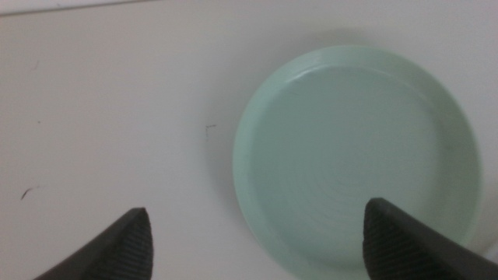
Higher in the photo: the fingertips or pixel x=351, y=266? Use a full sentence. In the photo, the fingertips appear higher than pixel x=351, y=266.
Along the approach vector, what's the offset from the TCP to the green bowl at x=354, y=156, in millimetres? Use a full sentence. In the pointing direction, the distance still to close between the jaws and the green bowl at x=354, y=156 is 170mm.
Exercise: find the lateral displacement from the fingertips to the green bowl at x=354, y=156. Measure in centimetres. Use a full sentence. The left-right offset of the green bowl at x=354, y=156 with respect to the end effector is 8.4cm right.
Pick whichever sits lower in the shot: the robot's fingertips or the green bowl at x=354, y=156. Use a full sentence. The robot's fingertips are lower in the shot.
